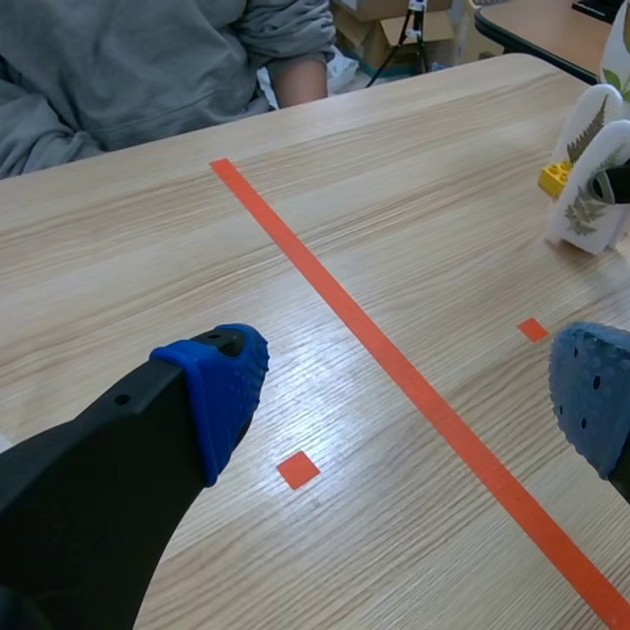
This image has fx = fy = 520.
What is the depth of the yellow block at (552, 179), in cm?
53.6
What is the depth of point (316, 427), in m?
0.341
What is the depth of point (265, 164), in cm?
52.9
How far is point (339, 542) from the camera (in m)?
0.295
